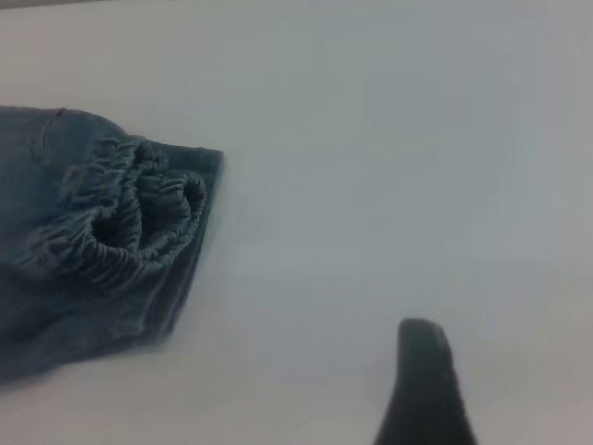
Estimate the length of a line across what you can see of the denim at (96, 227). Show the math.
Physical span: about 18.5 cm
Endpoints: (96, 116), (96, 354)
Span in the image = 354 - 116 = 238 px
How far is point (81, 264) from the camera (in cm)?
44.6
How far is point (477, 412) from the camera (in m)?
0.428
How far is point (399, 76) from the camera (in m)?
0.639
